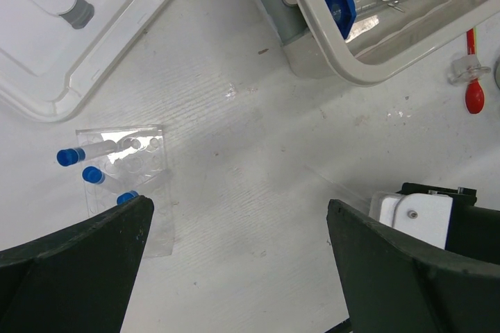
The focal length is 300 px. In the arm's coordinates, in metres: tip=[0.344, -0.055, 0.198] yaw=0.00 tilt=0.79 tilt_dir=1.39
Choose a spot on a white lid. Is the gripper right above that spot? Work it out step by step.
White lid: at (38, 60)
Where the gripper would land: (215, 167)
Error right in the image ~ -0.173 m
Error up in the image ~ 0.108 m
Image right, in the arm's axes = (cos(yaw), sin(yaw)) = (cos(0.00), sin(0.00)) = (1.000, 0.000)
Image up, in the arm's axes = (-sin(yaw), cos(yaw)) = (0.000, 1.000)
Move = error right * image right + error up * image up = -0.173 * (1.000, 0.000) + 0.108 * (0.000, 1.000) = (-0.173, 0.108) m
Target = tip + move = (0.344, -0.055) + (-0.173, 0.108) = (0.171, 0.053) m
Length of the move = sqrt((-0.173)**2 + 0.108**2) = 0.204 m
Lined up (within 0.02 m)? 0.204 >= 0.02, so no
